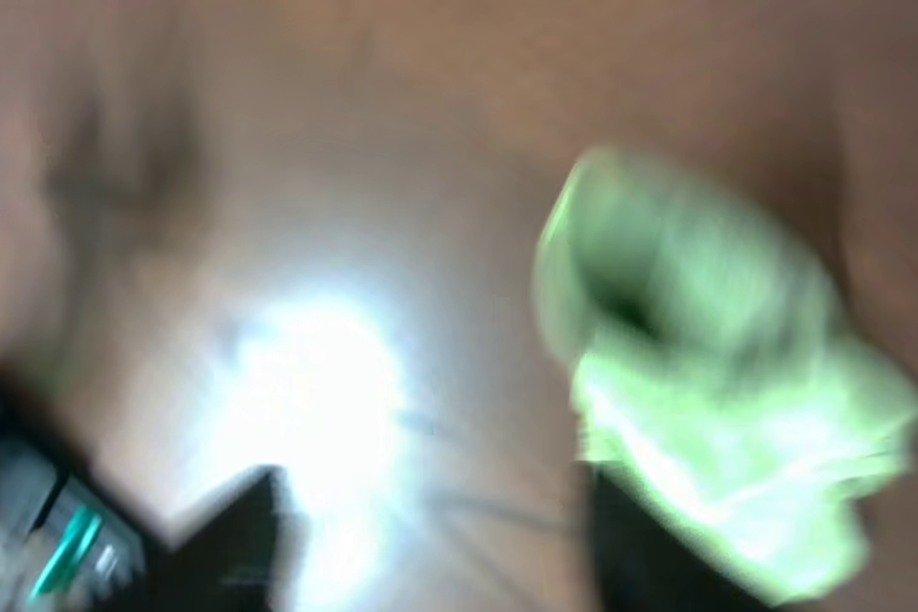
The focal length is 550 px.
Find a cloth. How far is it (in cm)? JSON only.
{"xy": [750, 410], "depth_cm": 30.9}
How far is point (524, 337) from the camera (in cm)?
35.1
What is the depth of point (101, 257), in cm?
43.1
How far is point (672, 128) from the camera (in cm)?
32.7
